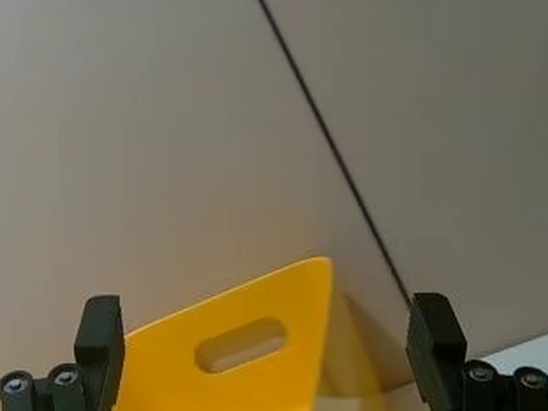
From the lens, the point at (71,336) is about 22.7in away.
Along the camera's viewing axis, the point at (249,373) is 21.7in out.
The point at (164,291) sits 21.8in from the camera.
The 3D distance between the point at (249,373) and the point at (71,336) comes to 6.1in.
